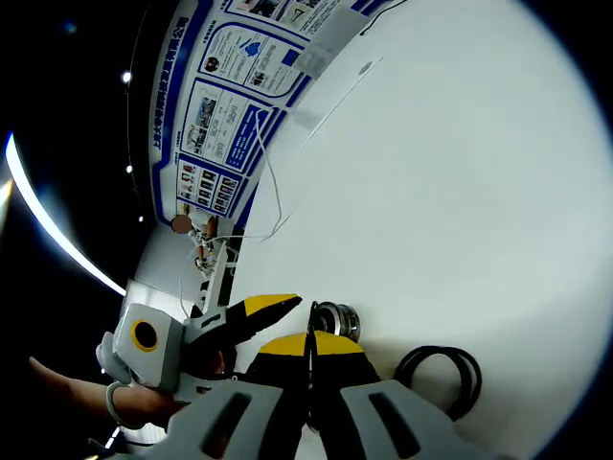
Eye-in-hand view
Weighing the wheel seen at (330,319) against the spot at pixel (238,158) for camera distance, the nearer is the wheel seen at (330,319).
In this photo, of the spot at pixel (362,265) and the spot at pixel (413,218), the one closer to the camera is the spot at pixel (413,218).
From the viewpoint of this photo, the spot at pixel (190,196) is 3.065 metres away.
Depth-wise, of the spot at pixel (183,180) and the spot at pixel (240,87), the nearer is the spot at pixel (240,87).
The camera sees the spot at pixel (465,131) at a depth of 0.094 metres.
